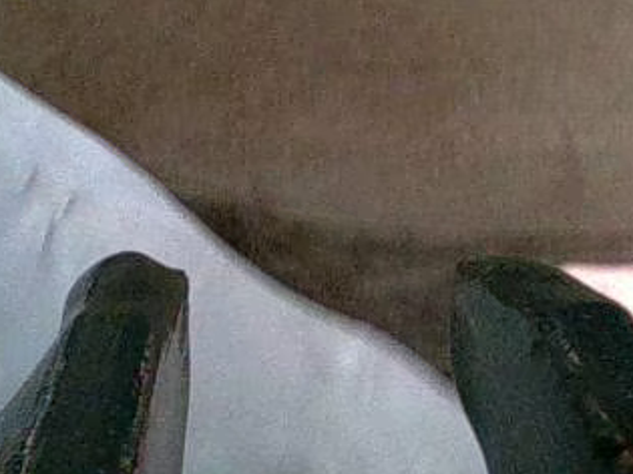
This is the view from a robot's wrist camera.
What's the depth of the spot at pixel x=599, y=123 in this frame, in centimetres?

31.9

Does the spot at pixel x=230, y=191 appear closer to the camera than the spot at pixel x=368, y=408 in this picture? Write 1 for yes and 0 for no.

0

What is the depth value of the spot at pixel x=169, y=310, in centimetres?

8.2

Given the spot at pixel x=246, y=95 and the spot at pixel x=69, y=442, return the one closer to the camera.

spot at pixel x=69, y=442

